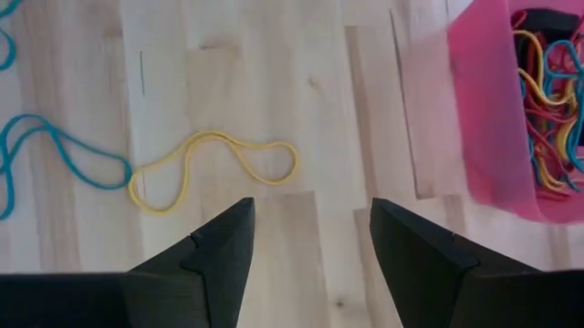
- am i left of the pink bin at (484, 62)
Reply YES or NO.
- YES.
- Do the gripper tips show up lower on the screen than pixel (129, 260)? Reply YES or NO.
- NO.
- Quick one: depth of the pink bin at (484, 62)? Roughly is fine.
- Approx. 23 cm.
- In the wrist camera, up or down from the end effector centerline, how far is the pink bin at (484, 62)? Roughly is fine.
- 5 cm up.
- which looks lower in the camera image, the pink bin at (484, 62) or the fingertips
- The fingertips.
